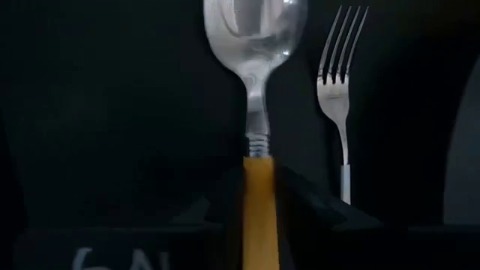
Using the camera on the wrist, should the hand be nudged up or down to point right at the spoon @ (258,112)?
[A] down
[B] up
B
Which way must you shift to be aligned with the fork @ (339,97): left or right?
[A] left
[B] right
B
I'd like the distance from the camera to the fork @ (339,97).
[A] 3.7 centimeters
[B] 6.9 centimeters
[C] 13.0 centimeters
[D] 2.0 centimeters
C
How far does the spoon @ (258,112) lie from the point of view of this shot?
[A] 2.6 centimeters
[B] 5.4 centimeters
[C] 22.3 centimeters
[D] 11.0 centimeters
D
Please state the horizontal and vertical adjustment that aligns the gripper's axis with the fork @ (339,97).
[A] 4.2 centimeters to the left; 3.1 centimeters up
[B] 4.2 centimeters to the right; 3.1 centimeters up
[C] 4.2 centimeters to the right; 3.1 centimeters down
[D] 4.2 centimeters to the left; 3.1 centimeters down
B
